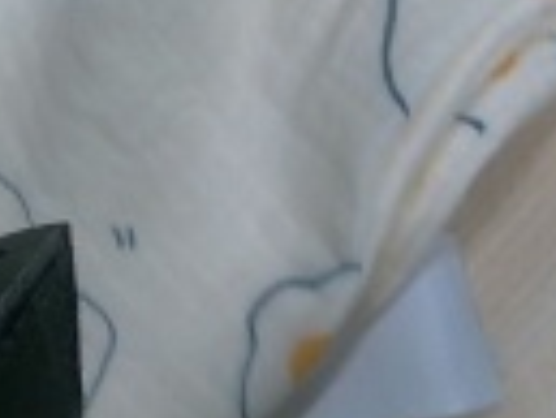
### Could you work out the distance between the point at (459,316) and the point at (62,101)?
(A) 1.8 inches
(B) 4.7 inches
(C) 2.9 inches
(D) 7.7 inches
(C)

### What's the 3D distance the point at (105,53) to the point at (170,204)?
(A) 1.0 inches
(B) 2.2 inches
(A)

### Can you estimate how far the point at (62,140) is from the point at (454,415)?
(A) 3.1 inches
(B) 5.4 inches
(A)

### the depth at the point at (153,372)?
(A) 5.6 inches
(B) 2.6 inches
(A)

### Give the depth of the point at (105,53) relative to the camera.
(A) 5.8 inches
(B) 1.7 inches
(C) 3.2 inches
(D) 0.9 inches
(A)

